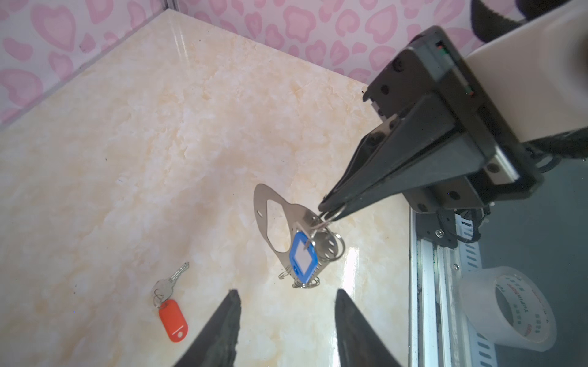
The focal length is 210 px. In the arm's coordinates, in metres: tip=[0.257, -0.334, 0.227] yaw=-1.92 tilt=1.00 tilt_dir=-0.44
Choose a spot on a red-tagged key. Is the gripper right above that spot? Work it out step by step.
Red-tagged key: pixel (170, 314)
Going straight down, the gripper lands at: (261, 308)
Offset right in the picture ~ -0.115 m
Offset up in the picture ~ -0.005 m
Picture right, in the arm's axes = (cos(yaw), sin(yaw)) = (cos(-1.92), sin(-1.92)) = (-0.342, -0.940)
Picture up, in the arm's axes = (-sin(yaw), cos(yaw)) = (0.940, -0.342)
Move = offset right * picture right + offset up * picture up = -0.115 * (-0.342, -0.940) + (-0.005) * (0.940, -0.342) = (0.035, 0.110) m
Target = tip + move = (0.257, -0.334) + (0.035, 0.110) = (0.292, -0.224) m
Distance to move = sqrt(0.035**2 + 0.110**2) = 0.115 m
Lined up (within 0.02 m)? 0.115 >= 0.02, so no
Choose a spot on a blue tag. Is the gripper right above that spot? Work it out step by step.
Blue tag: pixel (303, 257)
Going straight down, the gripper lands at: (261, 308)
Offset right in the picture ~ 0.016 m
Offset up in the picture ~ 0.023 m
Picture right, in the arm's axes = (cos(yaw), sin(yaw)) = (cos(-1.92), sin(-1.92)) = (-0.342, -0.940)
Picture up, in the arm's axes = (-sin(yaw), cos(yaw)) = (0.940, -0.342)
Move = offset right * picture right + offset up * picture up = 0.016 * (-0.342, -0.940) + 0.023 * (0.940, -0.342) = (0.016, -0.023) m
Target = tip + move = (0.257, -0.334) + (0.016, -0.023) = (0.273, -0.357) m
Distance to move = sqrt(0.016**2 + (-0.023)**2) = 0.028 m
Lined up (within 0.02 m)? 0.028 >= 0.02, so no
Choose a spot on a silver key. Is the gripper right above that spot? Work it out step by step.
Silver key: pixel (162, 291)
Going straight down, the gripper lands at: (261, 308)
Offset right in the picture ~ -0.132 m
Offset up in the picture ~ 0.020 m
Picture right, in the arm's axes = (cos(yaw), sin(yaw)) = (cos(-1.92), sin(-1.92)) = (-0.342, -0.940)
Picture up, in the arm's axes = (-sin(yaw), cos(yaw)) = (0.940, -0.342)
Move = offset right * picture right + offset up * picture up = -0.132 * (-0.342, -0.940) + 0.020 * (0.940, -0.342) = (0.064, 0.117) m
Target = tip + move = (0.257, -0.334) + (0.064, 0.117) = (0.321, -0.217) m
Distance to move = sqrt(0.064**2 + 0.117**2) = 0.133 m
Lined up (within 0.02 m)? 0.133 >= 0.02, so no
